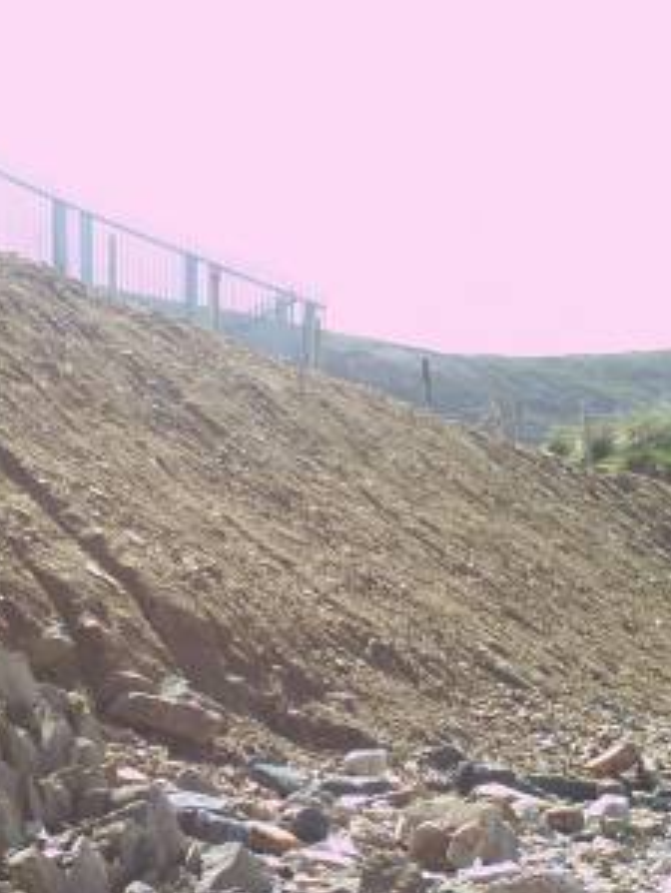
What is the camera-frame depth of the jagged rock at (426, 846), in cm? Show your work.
Opposite edges: (429, 820), (429, 870)
Physical span across the view ≈ 24.9 cm
Span in the image = 870 - 820 = 50 px
Focal length ≈ 1640 px
Distance = focal length * physical span / span in the image = 1640 * 24.9 / 50 = 816.7 cm
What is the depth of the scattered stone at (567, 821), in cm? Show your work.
Opposite edges: (545, 820), (585, 820)
Physical span across the view ≈ 23.3 cm
Span in the image = 585 - 545 = 40 px
Distance = focal length * physical span / span in the image = 1640 * 23.3 / 40 = 955.3 cm
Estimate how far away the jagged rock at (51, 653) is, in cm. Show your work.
Opposite edges: (54, 623), (54, 676)
Physical span across the view ≈ 30.8 cm
Span in the image = 676 - 623 = 53 px
Distance = focal length * physical span / span in the image = 1640 * 30.8 / 53 = 953.1 cm
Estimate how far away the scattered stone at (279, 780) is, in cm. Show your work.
Opposite edges: (247, 768), (308, 788)
Physical span across the view ≈ 37.3 cm
Span in the image = sqrt((308 - 247)^2 + (788 - 768)^2) = 64 px
Distance = focal length * physical span / span in the image = 1640 * 37.3 / 64 = 955.8 cm
